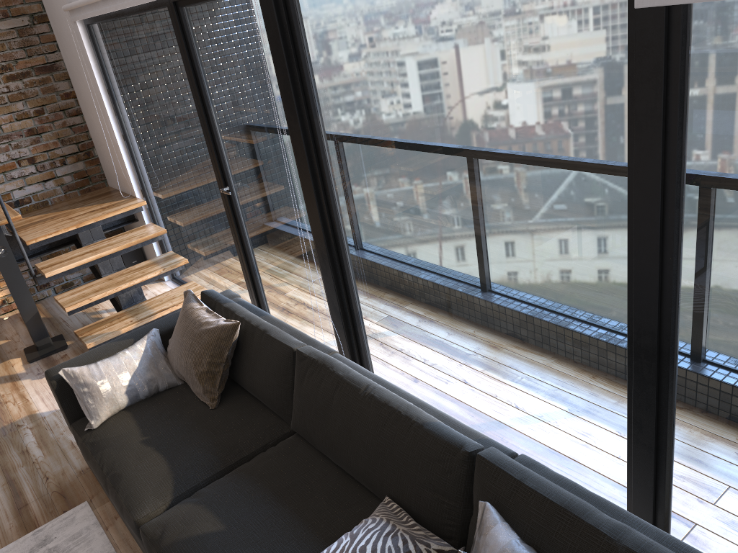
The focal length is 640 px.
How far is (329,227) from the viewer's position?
2.94m

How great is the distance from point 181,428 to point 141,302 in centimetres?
203

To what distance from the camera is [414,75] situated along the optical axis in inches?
85.0

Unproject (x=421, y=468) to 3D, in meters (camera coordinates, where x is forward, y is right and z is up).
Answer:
(1.95, 0.16, -0.56)

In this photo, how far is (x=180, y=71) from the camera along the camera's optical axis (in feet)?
11.8

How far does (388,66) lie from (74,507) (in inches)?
94.7

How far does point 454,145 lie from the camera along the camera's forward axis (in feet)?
7.01

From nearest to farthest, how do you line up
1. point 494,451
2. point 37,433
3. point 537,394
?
point 494,451 < point 537,394 < point 37,433

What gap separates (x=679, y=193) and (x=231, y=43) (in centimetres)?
224

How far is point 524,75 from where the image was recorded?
181 centimetres

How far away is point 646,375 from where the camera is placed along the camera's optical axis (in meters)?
1.84

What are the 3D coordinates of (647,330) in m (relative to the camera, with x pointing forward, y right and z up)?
(1.78, 0.78, -0.12)

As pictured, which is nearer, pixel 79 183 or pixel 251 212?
pixel 251 212

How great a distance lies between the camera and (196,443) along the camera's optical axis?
263cm

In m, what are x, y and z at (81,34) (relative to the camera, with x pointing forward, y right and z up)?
(4.51, -2.03, 1.77)

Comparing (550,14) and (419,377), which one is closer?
(550,14)

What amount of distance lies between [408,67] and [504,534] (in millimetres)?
1491

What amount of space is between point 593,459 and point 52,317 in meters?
4.35

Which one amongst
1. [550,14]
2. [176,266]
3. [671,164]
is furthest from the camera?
[176,266]

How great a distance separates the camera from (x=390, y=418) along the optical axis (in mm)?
2099

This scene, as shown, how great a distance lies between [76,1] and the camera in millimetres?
4198

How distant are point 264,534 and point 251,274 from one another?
2100mm

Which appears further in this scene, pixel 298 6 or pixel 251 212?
pixel 251 212
